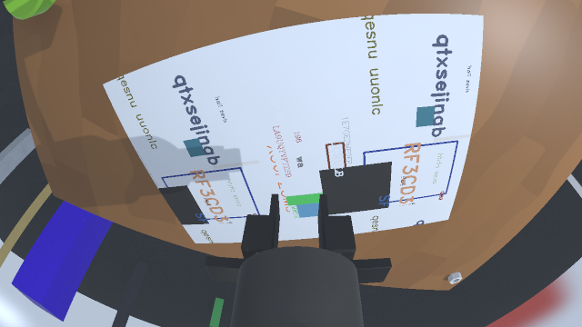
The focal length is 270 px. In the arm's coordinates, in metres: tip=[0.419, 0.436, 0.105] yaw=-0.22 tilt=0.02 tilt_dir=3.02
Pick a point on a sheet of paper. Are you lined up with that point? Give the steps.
Sheet of paper: pixel (310, 123)
Going straight down, the gripper lands at: (301, 151)
Offset right in the image ≈ 0.007 m
Offset up in the image ≈ 0.025 m
Image right, in the arm's axes = (cos(yaw), sin(yaw)) = (cos(-0.22), sin(-0.22)) = (0.976, -0.218)
Image up, in the arm's axes = (-sin(yaw), cos(yaw)) = (0.218, 0.976)
Move = offset right × image right + offset up × image up = 0.007 × (0.976, -0.218) + 0.025 × (0.218, 0.976) = (0.012, 0.023) m
Goal = tip + move = (0.419, 0.436) + (0.012, 0.023) = (0.431, 0.459) m
Length of the move = √(0.012² + 0.023²) = 0.026 m
Lined up (within 0.02 m)? 0.026 ≥ 0.02, so no
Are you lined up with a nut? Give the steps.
Nut: pixel (455, 277)
Going straight down, the gripper lands at: (301, 151)
Offset right in the image ≈ 0.238 m
Offset up in the image ≈ -0.219 m
Image right, in the arm's axes = (cos(yaw), sin(yaw)) = (cos(-0.22), sin(-0.22)) = (0.976, -0.218)
Image up, in the arm's axes = (-sin(yaw), cos(yaw)) = (0.218, 0.976)
Move = offset right × image right + offset up × image up = 0.238 × (0.976, -0.218) + (-0.219) × (0.218, 0.976) = (0.185, -0.266) m
Goal = tip + move = (0.419, 0.436) + (0.185, -0.266) = (0.604, 0.170) m
Length of the move = √(0.185² + (-0.266)²) = 0.324 m
Lined up (within 0.02 m)? 0.324 ≥ 0.02, so no
